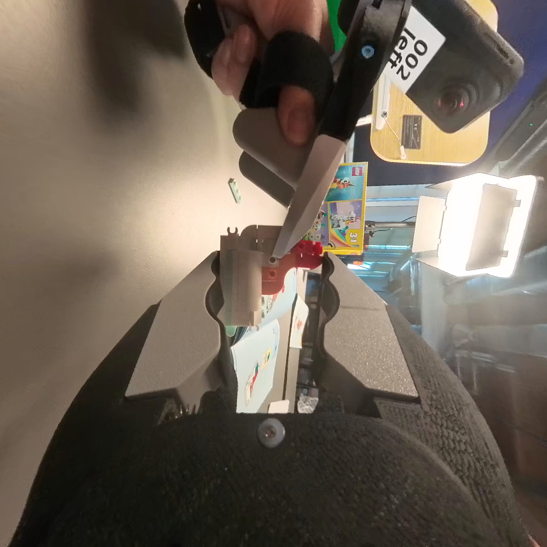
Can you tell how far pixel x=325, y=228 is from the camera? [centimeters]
48.8 cm

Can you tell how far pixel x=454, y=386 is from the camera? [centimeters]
6.3 cm

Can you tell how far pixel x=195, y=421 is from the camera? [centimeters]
5.2 cm

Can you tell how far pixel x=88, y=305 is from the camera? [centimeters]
10.6 cm

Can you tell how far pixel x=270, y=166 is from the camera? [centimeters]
12.2 cm

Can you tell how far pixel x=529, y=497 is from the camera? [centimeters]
266.3 cm

